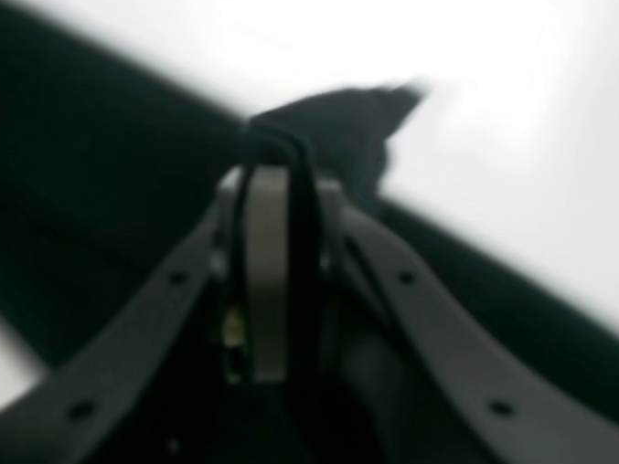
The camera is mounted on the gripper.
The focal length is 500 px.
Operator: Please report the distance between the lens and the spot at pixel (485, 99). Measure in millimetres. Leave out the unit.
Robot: 262
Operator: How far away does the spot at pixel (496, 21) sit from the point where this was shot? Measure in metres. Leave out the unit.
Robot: 0.267
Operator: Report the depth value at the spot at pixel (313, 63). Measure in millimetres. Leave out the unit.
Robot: 287
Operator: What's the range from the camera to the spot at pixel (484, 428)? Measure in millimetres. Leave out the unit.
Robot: 55
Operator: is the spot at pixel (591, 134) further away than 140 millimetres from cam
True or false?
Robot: True
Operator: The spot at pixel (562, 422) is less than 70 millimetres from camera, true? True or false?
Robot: True
